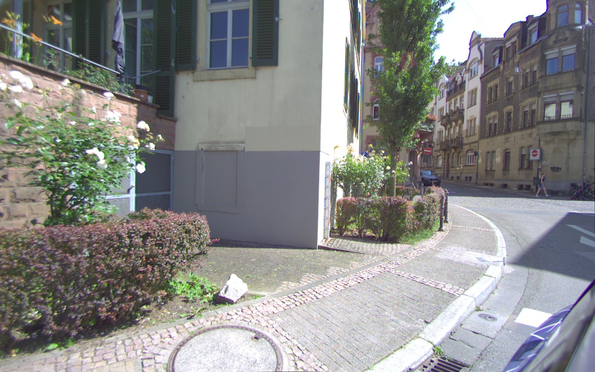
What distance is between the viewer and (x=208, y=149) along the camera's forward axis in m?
6.10

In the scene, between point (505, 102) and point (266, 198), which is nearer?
point (266, 198)

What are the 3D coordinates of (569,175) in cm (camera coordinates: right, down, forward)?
(2059, -51, 2295)

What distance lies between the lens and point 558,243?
7.20 meters

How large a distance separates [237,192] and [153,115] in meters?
2.04

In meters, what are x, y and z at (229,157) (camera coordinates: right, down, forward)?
(-1.24, -0.46, 5.98)

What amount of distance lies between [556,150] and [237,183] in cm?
2752

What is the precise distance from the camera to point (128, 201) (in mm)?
5111

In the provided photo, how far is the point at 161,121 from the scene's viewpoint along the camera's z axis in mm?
5863

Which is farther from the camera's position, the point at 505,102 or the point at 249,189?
the point at 505,102

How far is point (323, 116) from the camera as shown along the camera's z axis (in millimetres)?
5618

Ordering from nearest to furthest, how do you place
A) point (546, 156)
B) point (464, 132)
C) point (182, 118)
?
point (182, 118), point (546, 156), point (464, 132)

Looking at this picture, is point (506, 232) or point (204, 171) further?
point (506, 232)

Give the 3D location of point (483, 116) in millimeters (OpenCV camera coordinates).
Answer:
(21083, -7099, 34134)

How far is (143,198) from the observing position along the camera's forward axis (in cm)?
619

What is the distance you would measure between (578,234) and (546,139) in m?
20.2

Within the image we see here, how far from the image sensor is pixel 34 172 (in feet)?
8.56

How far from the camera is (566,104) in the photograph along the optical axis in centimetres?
2281

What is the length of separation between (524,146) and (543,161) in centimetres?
318

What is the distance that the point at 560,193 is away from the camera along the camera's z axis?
76.1 feet

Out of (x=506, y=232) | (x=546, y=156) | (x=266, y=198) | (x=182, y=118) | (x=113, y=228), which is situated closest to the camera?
(x=113, y=228)

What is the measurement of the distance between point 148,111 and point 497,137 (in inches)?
1374

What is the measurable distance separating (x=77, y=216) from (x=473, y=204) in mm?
17218
